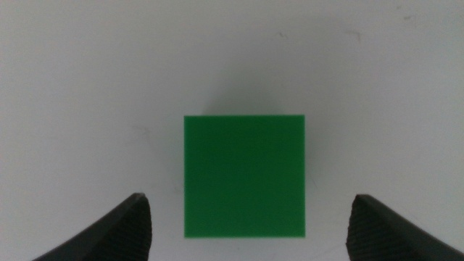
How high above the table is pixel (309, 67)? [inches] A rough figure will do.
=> 0 inches.
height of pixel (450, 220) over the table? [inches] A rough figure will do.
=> 0 inches.
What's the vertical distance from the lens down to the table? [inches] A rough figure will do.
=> 7 inches.
